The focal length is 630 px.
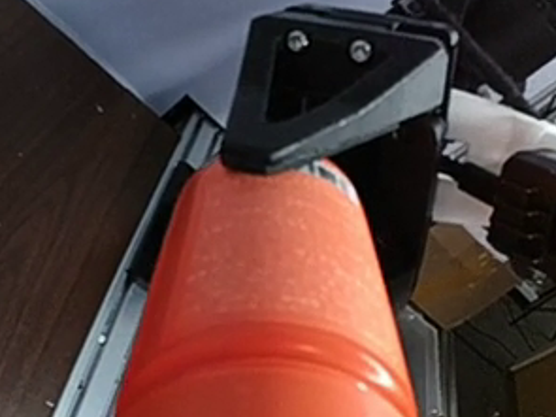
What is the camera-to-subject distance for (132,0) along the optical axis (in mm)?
757

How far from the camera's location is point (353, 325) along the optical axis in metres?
0.098

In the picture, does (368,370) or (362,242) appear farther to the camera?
(362,242)

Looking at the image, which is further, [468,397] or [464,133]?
[468,397]

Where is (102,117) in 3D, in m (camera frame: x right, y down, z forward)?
(-0.203, -0.103, 0.710)

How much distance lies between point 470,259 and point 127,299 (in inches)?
21.72

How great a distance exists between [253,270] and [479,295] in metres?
0.945

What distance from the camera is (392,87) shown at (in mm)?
172

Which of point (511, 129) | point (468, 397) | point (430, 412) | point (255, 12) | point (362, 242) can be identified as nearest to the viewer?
point (362, 242)

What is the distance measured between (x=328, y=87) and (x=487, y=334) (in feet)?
10.913

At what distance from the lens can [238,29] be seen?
2.528 feet

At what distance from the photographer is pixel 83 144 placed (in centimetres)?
66.3

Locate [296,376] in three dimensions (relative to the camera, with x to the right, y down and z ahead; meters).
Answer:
(0.003, 0.023, 0.084)

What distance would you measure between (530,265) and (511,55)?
108mm

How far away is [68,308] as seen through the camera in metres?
0.544

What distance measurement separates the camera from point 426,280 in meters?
0.965

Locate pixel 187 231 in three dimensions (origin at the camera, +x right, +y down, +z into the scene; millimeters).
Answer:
(-19, 5, 129)

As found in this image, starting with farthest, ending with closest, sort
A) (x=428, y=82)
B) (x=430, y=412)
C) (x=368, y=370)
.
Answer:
(x=430, y=412), (x=428, y=82), (x=368, y=370)

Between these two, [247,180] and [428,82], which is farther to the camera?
[428,82]

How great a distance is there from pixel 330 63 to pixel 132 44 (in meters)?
0.658

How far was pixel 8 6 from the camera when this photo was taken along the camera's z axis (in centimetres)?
68.2

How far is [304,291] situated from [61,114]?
2.033 feet

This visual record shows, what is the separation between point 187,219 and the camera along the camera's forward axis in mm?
135
